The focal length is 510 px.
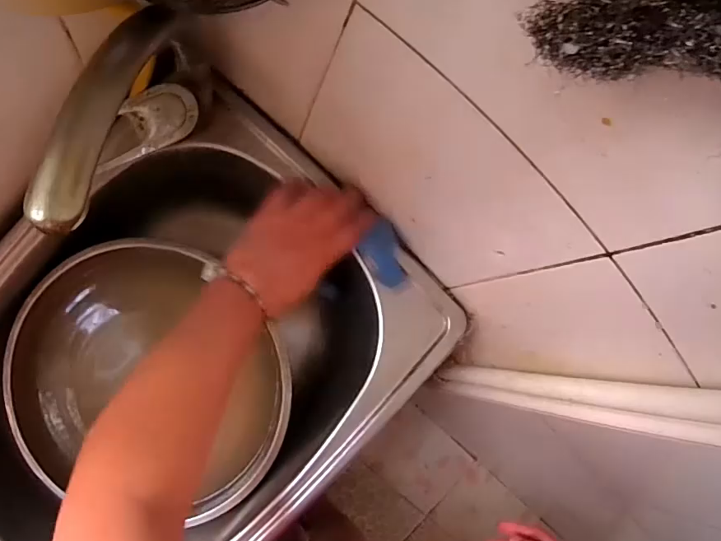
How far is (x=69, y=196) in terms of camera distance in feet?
0.593

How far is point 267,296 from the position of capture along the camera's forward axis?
1.328 feet

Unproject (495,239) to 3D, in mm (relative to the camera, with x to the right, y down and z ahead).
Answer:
(99, -22, 361)

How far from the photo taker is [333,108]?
0.370m

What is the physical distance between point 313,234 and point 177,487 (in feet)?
0.734

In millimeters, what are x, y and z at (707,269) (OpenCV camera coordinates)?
(188, -1, 225)

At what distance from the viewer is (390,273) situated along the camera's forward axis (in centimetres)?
46.0

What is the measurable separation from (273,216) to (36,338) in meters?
0.291

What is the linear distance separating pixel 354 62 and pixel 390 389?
291 millimetres

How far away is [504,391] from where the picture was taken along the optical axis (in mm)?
493

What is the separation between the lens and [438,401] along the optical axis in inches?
45.98

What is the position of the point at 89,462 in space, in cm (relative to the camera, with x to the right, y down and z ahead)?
(-15.2, 11.0, 24.3)

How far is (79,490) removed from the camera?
227 mm

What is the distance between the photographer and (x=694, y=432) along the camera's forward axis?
277mm

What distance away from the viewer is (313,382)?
0.553 m
